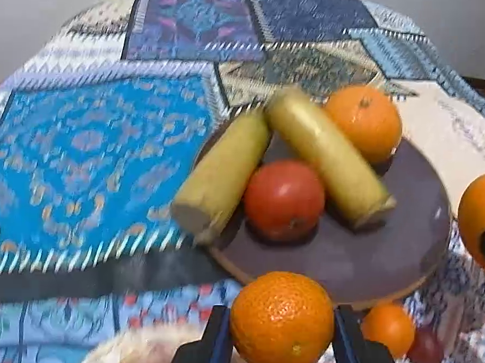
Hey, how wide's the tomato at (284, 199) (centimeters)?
5.0
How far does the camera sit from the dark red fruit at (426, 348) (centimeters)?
17.3
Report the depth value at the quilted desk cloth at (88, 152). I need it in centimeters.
24.4
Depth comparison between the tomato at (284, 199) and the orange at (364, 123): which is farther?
orange
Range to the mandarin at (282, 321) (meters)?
0.101
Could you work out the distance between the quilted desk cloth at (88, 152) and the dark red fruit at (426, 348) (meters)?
0.292
